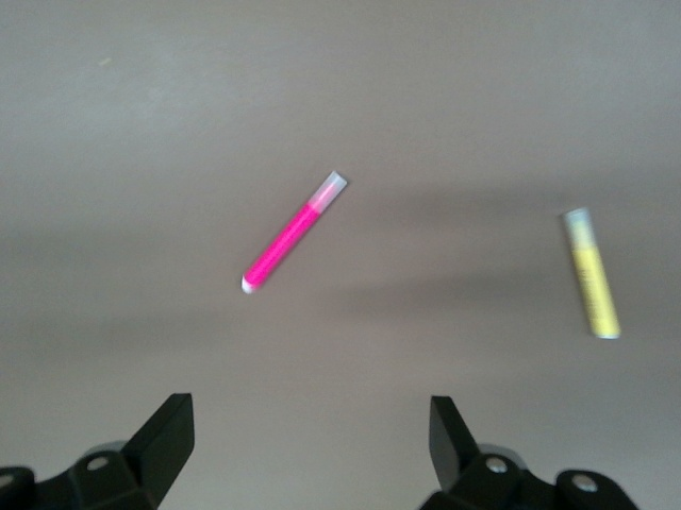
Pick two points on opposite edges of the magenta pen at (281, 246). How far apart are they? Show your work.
Actual size ≈ 13.8 cm
Endpoints: (244, 290), (341, 176)
Size in the image = sqrt((341 - 244)^2 + (290 - 176)^2) = 150 px
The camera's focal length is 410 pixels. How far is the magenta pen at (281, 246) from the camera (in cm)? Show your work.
Distance = focal length * actual size / size in the image = 410 * 13.8 / 150 = 37.7 cm
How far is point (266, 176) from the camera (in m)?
0.359
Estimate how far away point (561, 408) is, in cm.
43.0
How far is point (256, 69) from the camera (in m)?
0.334
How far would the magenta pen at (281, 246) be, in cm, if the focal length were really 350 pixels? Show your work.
Distance = focal length * actual size / size in the image = 350 * 13.8 / 150 = 32.2 cm
